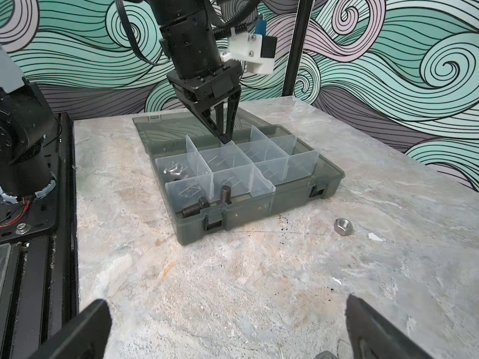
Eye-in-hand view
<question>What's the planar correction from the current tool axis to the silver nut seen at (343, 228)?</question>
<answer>18.2 cm right, 14.1 cm down</answer>
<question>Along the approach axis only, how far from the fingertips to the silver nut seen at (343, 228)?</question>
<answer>22.4 cm</answer>
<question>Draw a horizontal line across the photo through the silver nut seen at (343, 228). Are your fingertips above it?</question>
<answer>no</answer>
